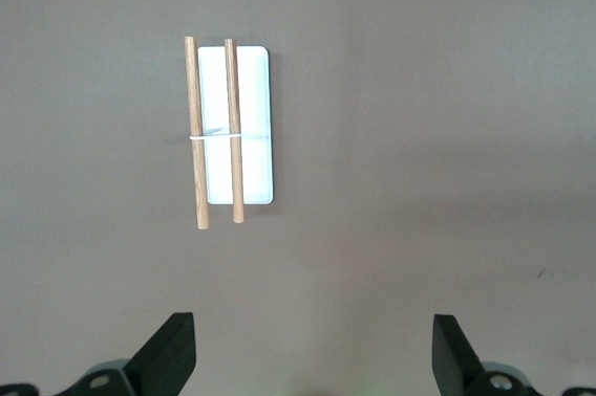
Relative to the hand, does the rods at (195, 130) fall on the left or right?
I'd say left.
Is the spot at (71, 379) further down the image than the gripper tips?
Yes.
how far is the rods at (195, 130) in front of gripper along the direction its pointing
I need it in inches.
That'd be 14.7 in.
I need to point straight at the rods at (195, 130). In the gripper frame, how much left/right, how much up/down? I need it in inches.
Move 7.0 in left and 4.0 in up.
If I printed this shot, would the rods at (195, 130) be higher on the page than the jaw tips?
Yes.
